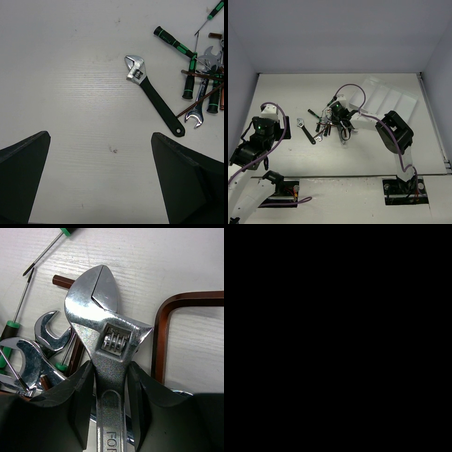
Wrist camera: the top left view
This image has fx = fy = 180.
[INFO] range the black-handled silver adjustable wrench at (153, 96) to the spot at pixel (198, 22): 19 cm
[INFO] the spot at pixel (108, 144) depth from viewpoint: 35 cm
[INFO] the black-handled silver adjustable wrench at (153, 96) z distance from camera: 35 cm
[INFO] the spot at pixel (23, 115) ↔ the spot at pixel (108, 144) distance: 18 cm
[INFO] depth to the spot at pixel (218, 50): 37 cm
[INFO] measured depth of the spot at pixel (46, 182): 34 cm
